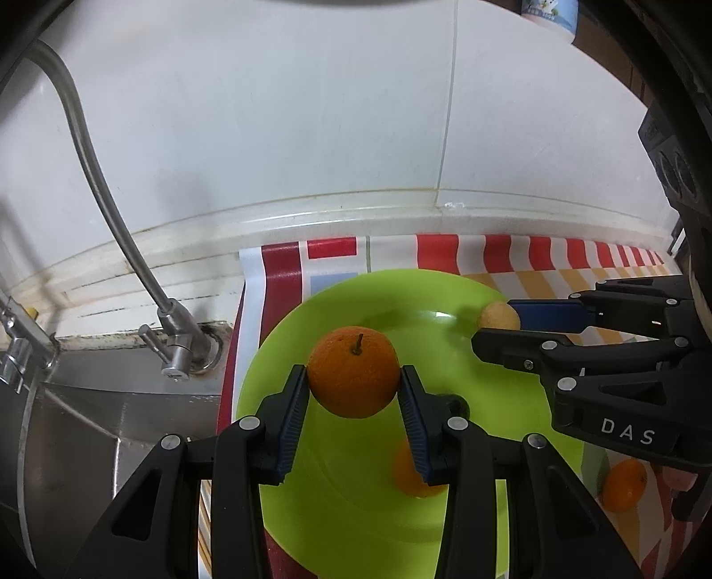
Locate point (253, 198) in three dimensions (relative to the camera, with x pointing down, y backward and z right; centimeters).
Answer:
(-8.7, -20.6, -8.3)

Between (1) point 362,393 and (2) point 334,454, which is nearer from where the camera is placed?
(1) point 362,393

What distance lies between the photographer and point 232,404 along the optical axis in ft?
0.526

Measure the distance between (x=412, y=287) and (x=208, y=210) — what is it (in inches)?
7.22

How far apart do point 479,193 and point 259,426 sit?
0.258 metres

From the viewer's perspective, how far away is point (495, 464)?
2.38 inches

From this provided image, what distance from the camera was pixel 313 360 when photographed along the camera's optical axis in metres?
0.106

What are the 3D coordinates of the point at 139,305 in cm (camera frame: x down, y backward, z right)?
(0.3, -21.9, -22.0)

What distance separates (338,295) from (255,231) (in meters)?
0.093

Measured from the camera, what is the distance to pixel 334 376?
0.098 meters

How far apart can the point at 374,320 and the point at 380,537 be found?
0.457 feet

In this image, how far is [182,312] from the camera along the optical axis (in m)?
0.167

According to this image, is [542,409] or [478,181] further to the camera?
[478,181]

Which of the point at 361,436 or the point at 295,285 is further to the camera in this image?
the point at 295,285

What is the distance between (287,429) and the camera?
0.077 m

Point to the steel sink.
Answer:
(89,437)

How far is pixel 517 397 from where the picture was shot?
15.1 cm

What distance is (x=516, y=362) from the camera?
0.335 feet
